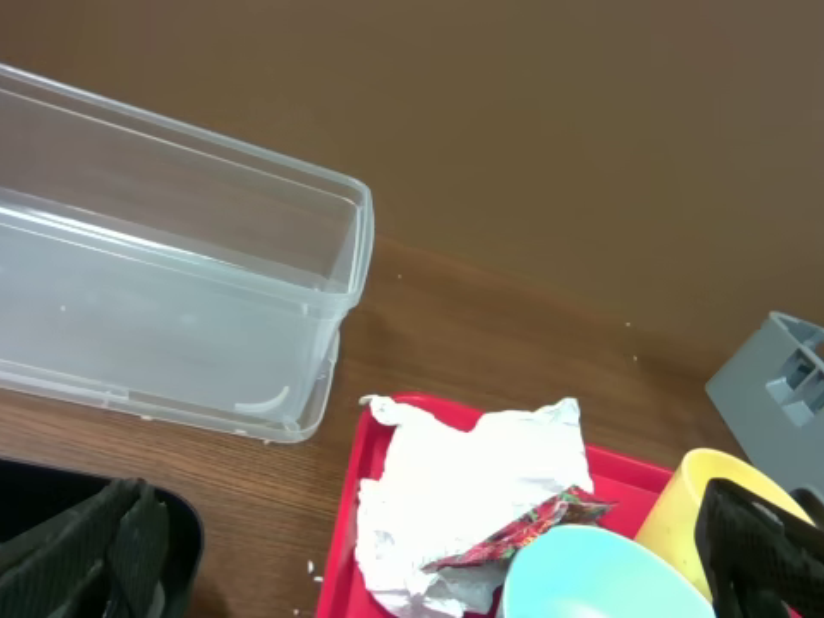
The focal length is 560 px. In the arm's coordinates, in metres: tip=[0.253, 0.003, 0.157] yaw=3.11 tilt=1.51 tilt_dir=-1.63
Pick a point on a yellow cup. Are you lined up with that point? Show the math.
Yellow cup: at (665, 534)
Spot straight below the gripper: below the image
Offset right in the image ≈ 0.172 m
Offset up in the image ≈ 0.125 m
Image right, in the arm's axes = (cos(yaw), sin(yaw)) = (cos(3.11), sin(3.11)) = (-1.000, 0.032)
Image up, in the arm's axes = (-sin(yaw), cos(yaw)) = (-0.032, -1.000)
Move = offset right × image right + offset up × image up = 0.172 × (-1.000, 0.032) + 0.125 × (-0.032, -1.000) = (-0.176, -0.119) m
New position = tip + move = (0.253, 0.003) + (-0.176, -0.119) = (0.077, -0.116) m
Distance to move = √((-0.176)² + (-0.119)²) = 0.212 m
Lined up (within 0.02 m)? 0.212 ≥ 0.02, so no
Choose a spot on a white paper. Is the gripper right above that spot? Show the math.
White paper: at (462, 481)
Spot straight below the gripper: below the image
Offset right in the image ≈ 0.074 m
Offset up in the image ≈ 0.159 m
Image right, in the arm's axes = (cos(yaw), sin(yaw)) = (cos(3.11), sin(3.11)) = (-1.000, 0.032)
Image up, in the arm's axes = (-sin(yaw), cos(yaw)) = (-0.032, -1.000)
Move = offset right × image right + offset up × image up = 0.074 × (-1.000, 0.032) + 0.159 × (-0.032, -1.000) = (-0.079, -0.157) m
New position = tip + move = (0.253, 0.003) + (-0.079, -0.157) = (0.174, -0.154) m
Distance to move = √((-0.079)² + (-0.157)²) = 0.176 m
Lined up (within 0.02 m)? 0.176 ≥ 0.02, so no
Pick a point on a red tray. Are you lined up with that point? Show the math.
Red tray: at (630, 481)
Spot straight below the gripper: below the image
Offset right in the image ≈ 0.214 m
Offset up in the image ≈ 0.219 m
Image right, in the arm's axes = (cos(yaw), sin(yaw)) = (cos(3.11), sin(3.11)) = (-1.000, 0.032)
Image up, in the arm's axes = (-sin(yaw), cos(yaw)) = (-0.032, -1.000)
Move = offset right × image right + offset up × image up = 0.214 × (-1.000, 0.032) + 0.219 × (-0.032, -1.000) = (-0.221, -0.212) m
New position = tip + move = (0.253, 0.003) + (-0.221, -0.212) = (0.032, -0.209) m
Distance to move = √((-0.221)² + (-0.212)²) = 0.306 m
Lined up (within 0.02 m)? 0.306 ≥ 0.02, so no
